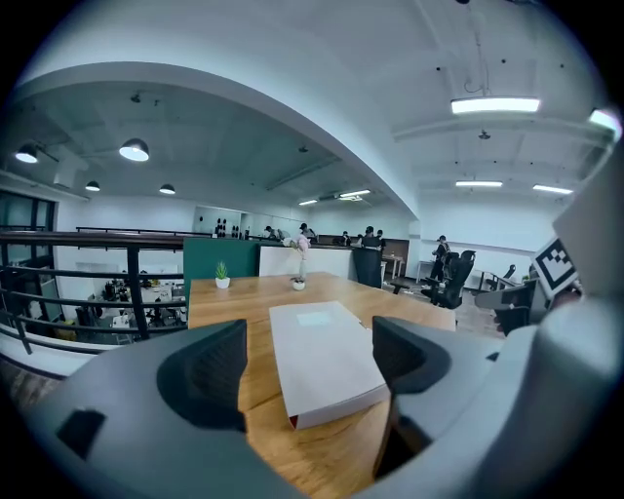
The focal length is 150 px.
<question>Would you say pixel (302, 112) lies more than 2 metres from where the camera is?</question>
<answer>no</answer>
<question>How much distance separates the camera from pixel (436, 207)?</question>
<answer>4.00 metres</answer>
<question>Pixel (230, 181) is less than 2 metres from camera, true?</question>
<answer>no</answer>
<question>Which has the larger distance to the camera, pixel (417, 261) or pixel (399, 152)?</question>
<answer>pixel (417, 261)</answer>
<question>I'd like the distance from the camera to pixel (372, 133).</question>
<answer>1.95 metres</answer>
